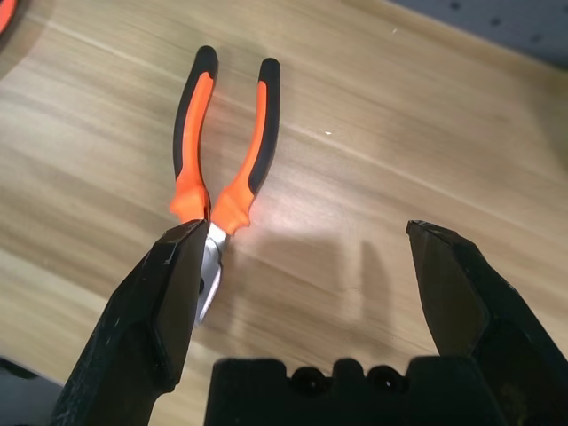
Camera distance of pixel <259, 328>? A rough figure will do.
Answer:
0.20 meters
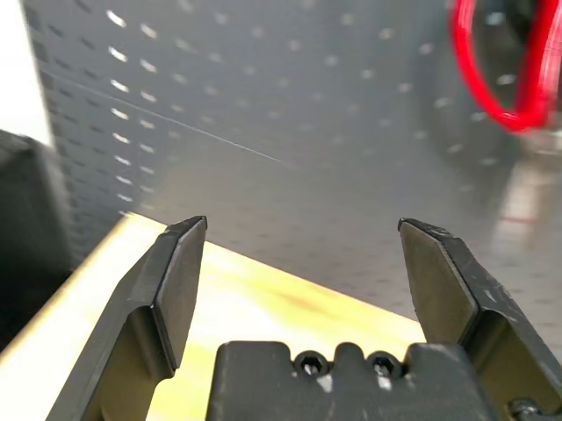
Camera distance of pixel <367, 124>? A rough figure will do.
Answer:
0.23 meters
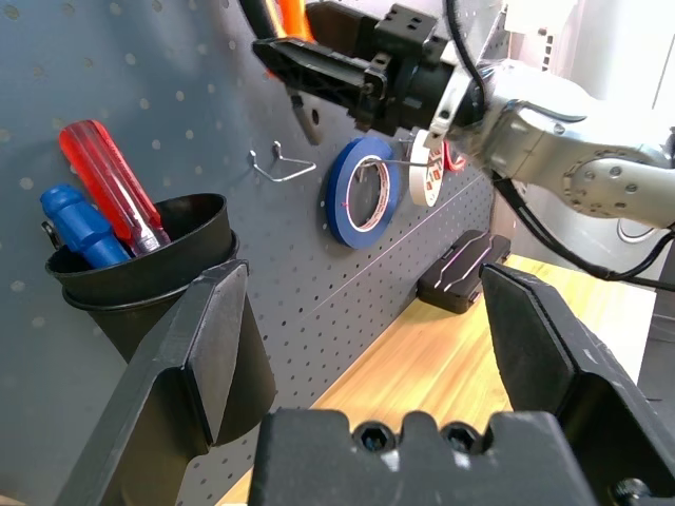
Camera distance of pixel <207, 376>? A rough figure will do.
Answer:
0.09 meters
